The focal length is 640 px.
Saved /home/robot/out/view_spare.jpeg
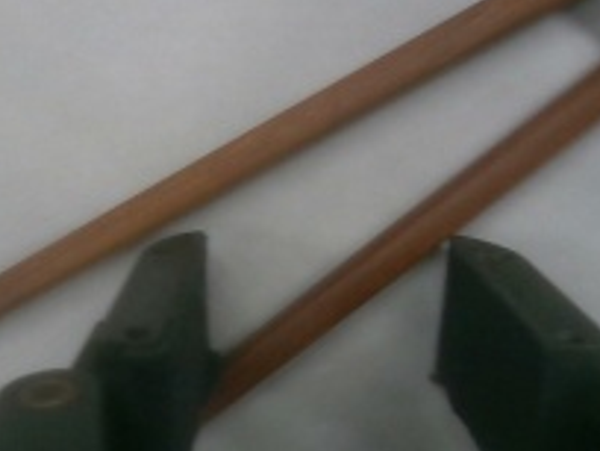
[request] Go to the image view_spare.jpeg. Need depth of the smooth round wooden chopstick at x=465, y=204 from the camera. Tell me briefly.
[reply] 4.3 inches from the camera.
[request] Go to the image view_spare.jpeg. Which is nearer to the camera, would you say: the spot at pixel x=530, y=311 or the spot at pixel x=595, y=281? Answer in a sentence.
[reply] The spot at pixel x=530, y=311 is in front.
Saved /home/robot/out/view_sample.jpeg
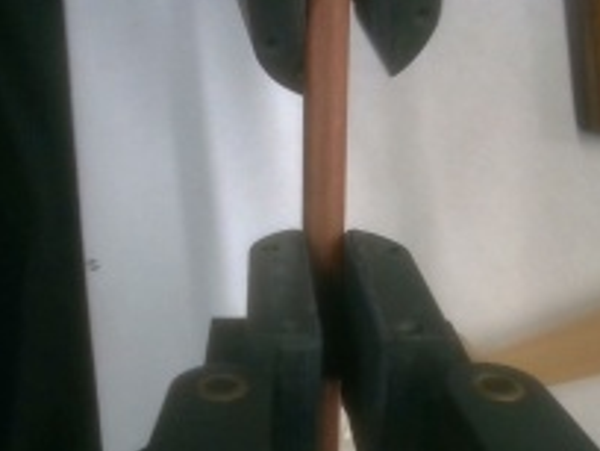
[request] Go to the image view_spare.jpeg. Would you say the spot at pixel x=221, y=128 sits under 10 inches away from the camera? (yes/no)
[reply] yes
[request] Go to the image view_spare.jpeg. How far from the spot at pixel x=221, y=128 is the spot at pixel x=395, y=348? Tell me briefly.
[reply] Estimated: 1.9 inches.
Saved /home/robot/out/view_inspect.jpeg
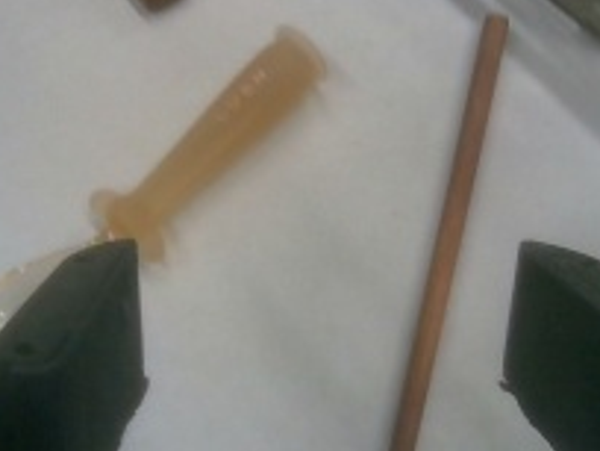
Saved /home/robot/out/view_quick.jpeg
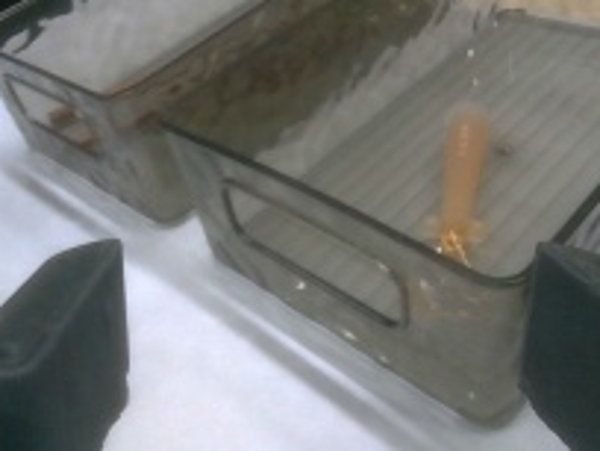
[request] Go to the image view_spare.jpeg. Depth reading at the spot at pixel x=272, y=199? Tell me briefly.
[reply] Somewhere near 4.3 inches.
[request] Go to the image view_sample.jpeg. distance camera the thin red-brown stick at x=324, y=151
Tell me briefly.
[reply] Roughly 3.5 inches.
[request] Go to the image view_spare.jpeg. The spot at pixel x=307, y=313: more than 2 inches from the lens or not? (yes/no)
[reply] yes
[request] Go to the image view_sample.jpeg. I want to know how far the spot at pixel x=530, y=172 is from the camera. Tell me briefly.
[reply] 7.0 inches from the camera.
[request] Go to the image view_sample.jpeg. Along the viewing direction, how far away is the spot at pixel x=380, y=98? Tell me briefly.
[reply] Around 6.8 inches.
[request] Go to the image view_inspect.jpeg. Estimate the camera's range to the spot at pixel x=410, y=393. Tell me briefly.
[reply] Looks like 6.7 inches.
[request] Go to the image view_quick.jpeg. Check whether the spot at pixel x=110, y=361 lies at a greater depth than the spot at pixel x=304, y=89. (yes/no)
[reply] no
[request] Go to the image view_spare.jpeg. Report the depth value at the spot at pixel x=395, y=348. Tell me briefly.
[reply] Depth: 4.3 inches.
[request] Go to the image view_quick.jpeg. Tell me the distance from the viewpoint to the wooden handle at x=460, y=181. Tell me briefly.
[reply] About 11.1 inches from the camera.
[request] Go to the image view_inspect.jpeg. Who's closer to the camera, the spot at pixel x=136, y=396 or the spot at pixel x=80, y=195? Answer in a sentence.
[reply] The spot at pixel x=136, y=396 is nearer the lens.
